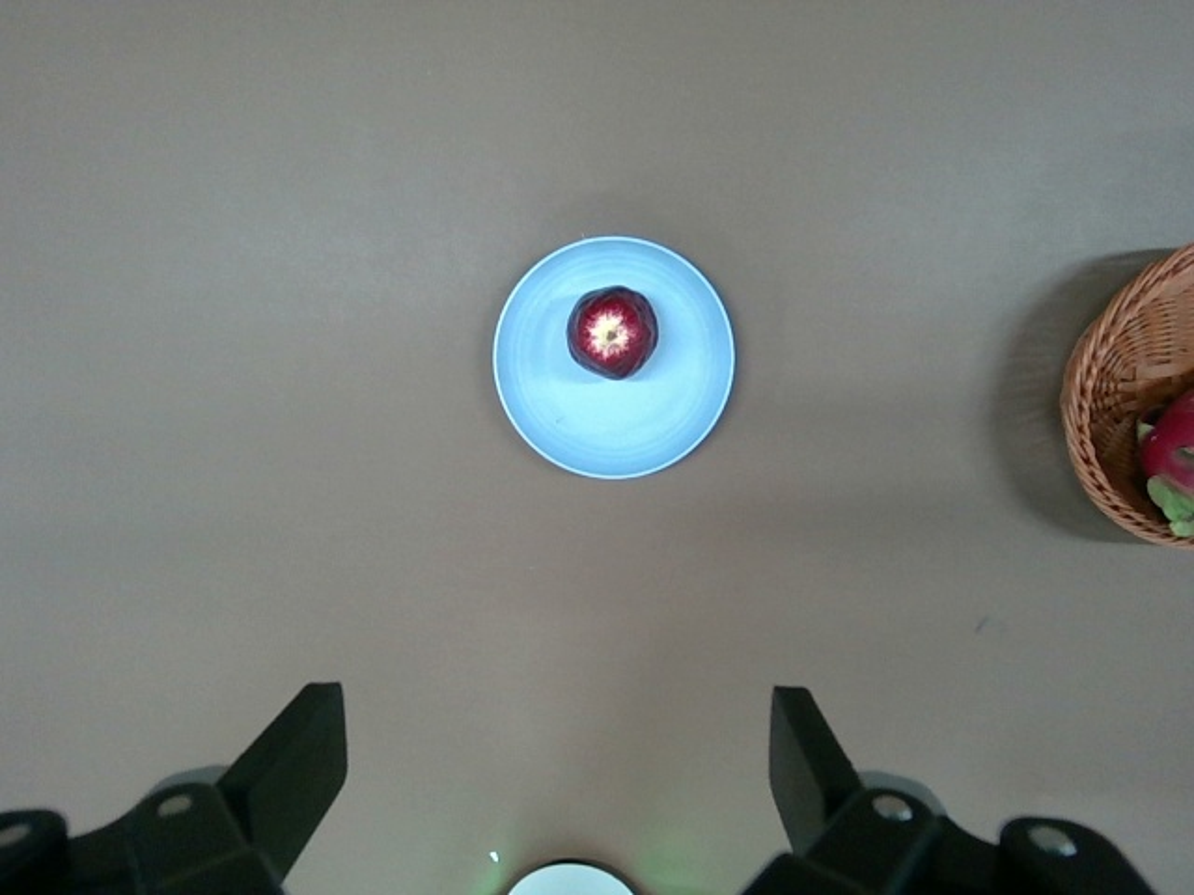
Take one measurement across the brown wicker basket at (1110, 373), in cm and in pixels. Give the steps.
True size ≈ 19.5 cm
Edges: (1126, 286), (1126, 530)
Apparent size = 530 - 286 = 244 px
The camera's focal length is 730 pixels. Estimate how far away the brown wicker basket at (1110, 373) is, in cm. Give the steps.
Distance = focal length · true size / apparent size = 730 · 19.5 / 244 = 58.3 cm
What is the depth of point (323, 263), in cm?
61.7
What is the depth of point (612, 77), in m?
0.581
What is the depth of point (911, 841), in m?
0.097
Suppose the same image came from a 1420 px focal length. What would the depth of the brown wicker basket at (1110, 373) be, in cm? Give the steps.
Distance = focal length · true size / apparent size = 1420 · 19.5 / 244 = 113.5 cm
